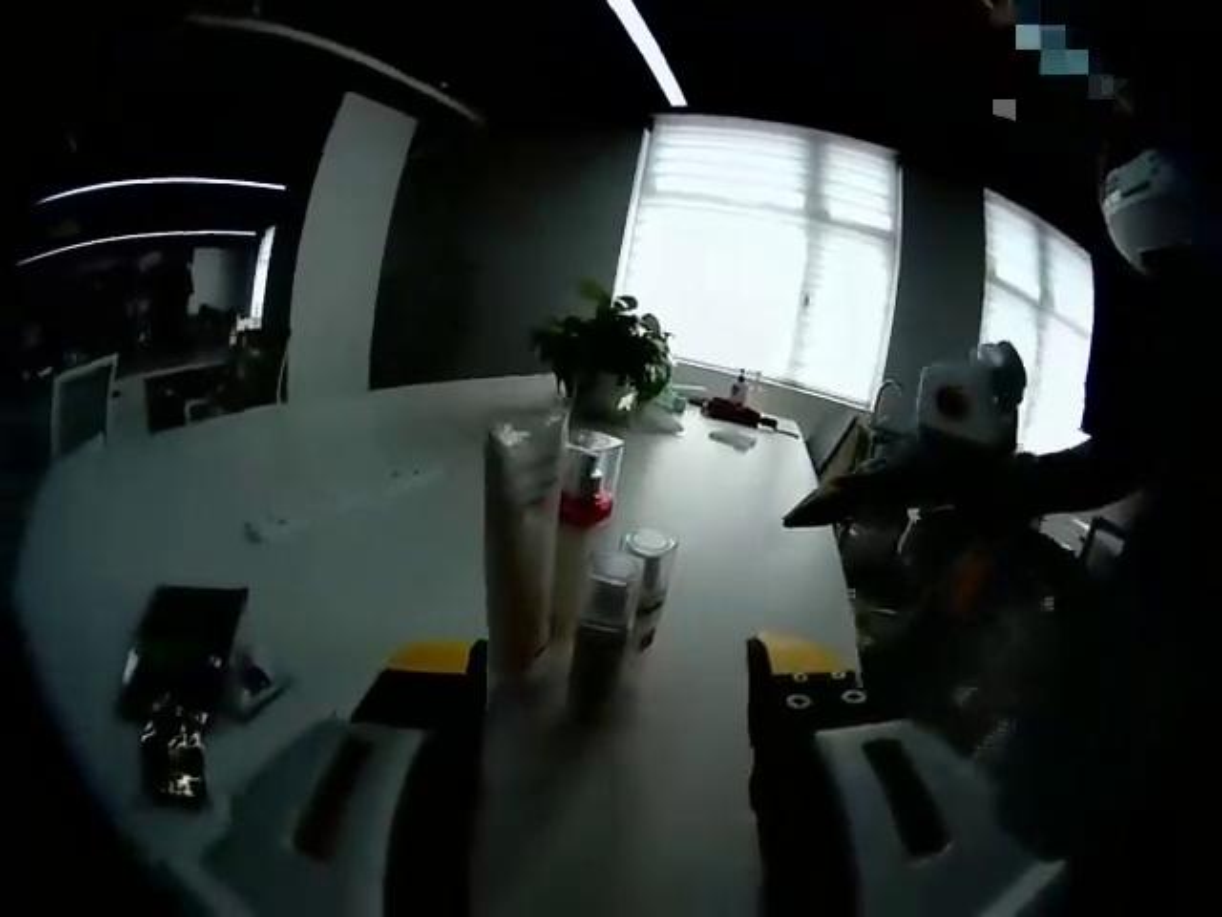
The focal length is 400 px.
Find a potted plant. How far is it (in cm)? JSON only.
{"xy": [608, 354], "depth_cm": 100.2}
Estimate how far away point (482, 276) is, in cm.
277.7
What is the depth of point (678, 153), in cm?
216.2
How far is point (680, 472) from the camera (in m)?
0.75
